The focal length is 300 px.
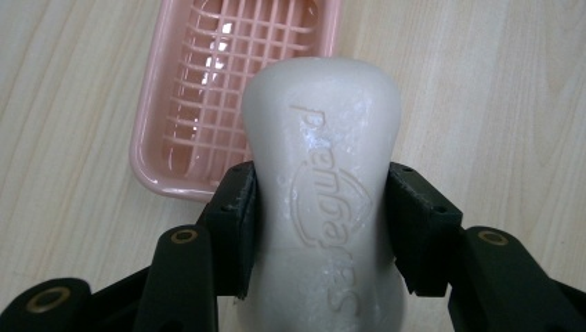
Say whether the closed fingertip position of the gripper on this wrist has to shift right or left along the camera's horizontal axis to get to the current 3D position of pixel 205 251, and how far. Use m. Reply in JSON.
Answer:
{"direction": "left", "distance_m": 0.028}

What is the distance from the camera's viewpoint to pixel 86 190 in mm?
165

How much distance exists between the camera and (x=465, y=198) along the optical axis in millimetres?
166

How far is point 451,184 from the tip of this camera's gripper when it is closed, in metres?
0.095

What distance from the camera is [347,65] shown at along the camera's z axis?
8.1 cm

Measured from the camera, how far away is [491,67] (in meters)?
0.172

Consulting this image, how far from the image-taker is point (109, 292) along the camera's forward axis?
62 millimetres

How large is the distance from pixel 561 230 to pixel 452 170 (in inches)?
2.70

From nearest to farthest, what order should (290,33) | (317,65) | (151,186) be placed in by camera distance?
1. (317,65)
2. (151,186)
3. (290,33)

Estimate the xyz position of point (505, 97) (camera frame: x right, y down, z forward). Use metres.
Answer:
(0.122, -0.039, 0.171)

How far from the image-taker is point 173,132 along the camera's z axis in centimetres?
15.2

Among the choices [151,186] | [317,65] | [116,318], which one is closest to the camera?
[116,318]

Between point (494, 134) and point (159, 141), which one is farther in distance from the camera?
point (494, 134)

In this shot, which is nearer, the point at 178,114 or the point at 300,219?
the point at 300,219

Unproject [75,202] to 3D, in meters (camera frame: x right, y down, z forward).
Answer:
(-0.121, 0.020, 0.165)

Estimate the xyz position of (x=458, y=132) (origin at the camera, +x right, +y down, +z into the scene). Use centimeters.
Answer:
(9.3, -1.9, 16.9)

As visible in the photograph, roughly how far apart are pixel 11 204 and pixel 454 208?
0.707ft

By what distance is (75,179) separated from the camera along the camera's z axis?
166mm

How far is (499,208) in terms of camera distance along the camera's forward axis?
16.6cm

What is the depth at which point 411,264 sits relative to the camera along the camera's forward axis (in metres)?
0.074

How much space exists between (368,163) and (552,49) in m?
0.176

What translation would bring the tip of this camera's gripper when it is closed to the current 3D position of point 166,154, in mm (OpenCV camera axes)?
(-73, -13, 36)

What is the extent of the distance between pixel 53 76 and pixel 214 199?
0.164 meters

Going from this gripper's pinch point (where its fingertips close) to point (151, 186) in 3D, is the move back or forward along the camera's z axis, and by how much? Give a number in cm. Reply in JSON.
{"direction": "forward", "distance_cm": 2.1}

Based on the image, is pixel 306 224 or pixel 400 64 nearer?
pixel 306 224

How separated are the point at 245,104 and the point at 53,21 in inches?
6.56

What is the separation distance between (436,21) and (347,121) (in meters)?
0.141
